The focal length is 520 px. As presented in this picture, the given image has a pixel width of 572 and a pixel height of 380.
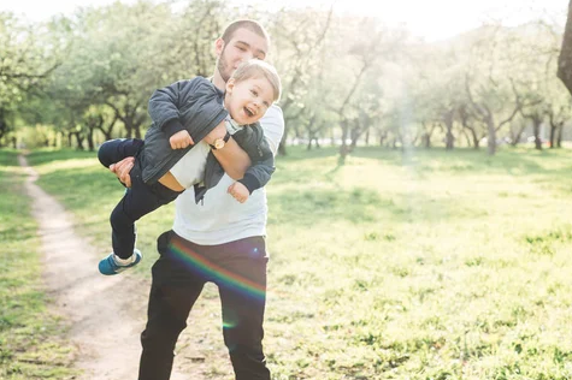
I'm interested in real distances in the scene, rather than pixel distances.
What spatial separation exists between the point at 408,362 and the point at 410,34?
36.7m

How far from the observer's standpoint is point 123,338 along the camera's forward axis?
222 inches

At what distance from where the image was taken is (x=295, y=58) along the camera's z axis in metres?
17.8

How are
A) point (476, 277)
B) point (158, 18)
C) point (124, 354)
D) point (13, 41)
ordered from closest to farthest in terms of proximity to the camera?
1. point (124, 354)
2. point (476, 277)
3. point (13, 41)
4. point (158, 18)

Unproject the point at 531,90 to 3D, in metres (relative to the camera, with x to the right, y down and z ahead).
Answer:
(21.06, -8.53, 44.91)

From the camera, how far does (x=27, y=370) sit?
4.73 meters

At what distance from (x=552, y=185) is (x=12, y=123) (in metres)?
44.7

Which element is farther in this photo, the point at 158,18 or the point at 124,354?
the point at 158,18

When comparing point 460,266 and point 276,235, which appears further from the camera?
point 276,235

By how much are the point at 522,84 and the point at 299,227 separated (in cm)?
3908

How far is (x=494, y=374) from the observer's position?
439cm

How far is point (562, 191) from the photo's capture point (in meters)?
17.5

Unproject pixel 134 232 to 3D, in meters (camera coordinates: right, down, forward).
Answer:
(-0.96, 0.27, 3.26)

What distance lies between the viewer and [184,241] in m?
3.14

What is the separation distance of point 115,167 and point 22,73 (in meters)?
19.6

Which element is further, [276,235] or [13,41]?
[13,41]

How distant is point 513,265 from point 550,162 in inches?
1196

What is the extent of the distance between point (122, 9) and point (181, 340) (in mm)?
41883

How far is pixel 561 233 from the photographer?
946 centimetres

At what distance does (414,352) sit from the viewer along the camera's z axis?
500 centimetres

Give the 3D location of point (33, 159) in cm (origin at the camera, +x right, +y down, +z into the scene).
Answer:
(-2314, -281, 4671)

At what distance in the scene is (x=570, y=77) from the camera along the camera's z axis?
9831 millimetres

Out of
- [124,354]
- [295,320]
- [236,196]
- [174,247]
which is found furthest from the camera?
[295,320]
